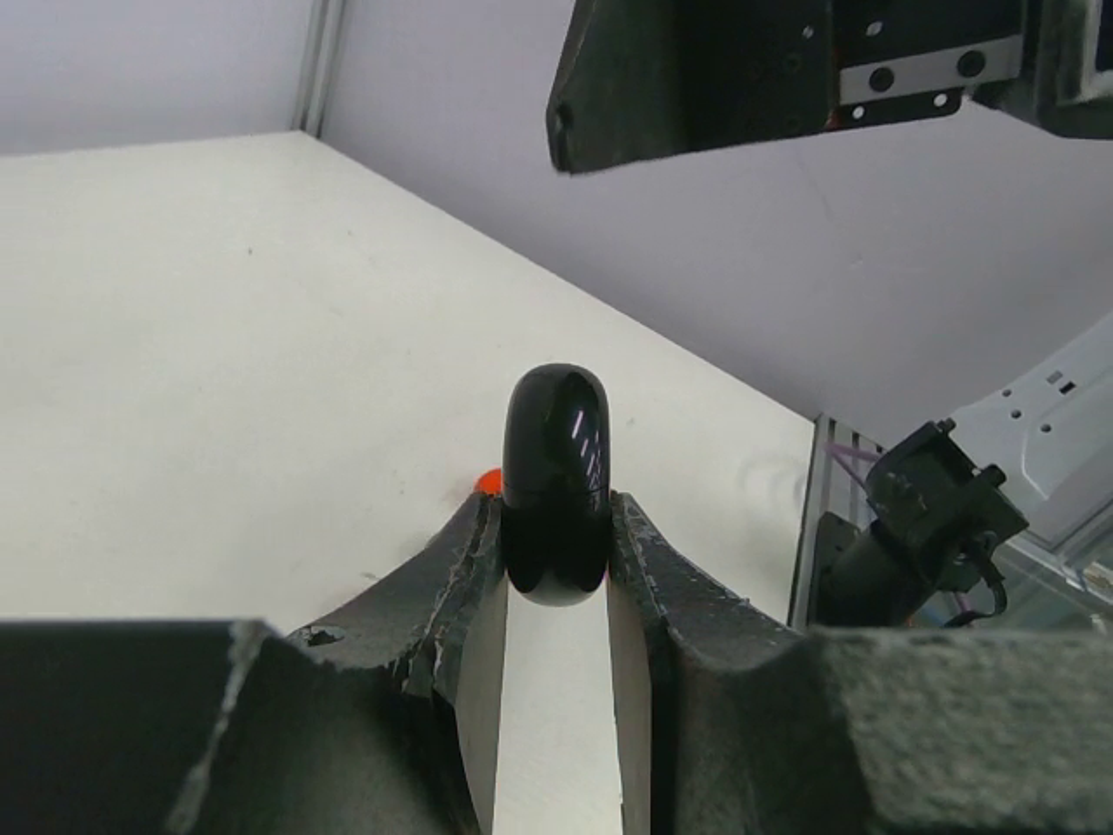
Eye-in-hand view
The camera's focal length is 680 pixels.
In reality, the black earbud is 19 millimetres wide.
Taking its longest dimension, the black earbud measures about 46 millimetres.
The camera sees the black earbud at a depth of 121 millimetres.
